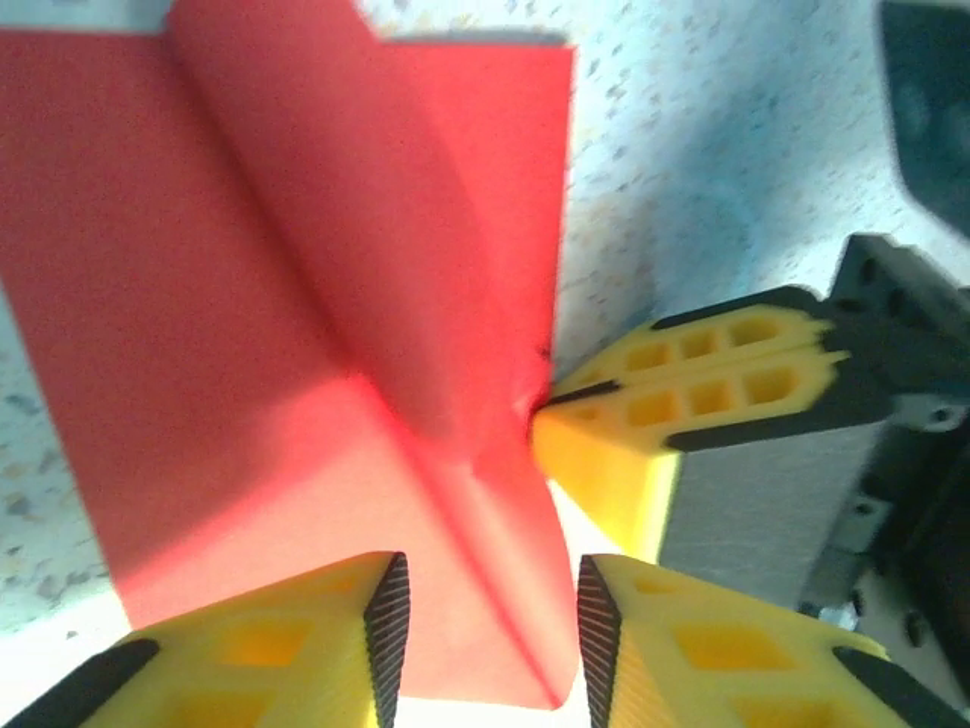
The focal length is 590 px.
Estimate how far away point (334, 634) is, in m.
0.06
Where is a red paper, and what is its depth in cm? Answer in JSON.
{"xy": [291, 390], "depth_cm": 9.9}
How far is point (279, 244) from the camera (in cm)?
8.9
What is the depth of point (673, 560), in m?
0.12
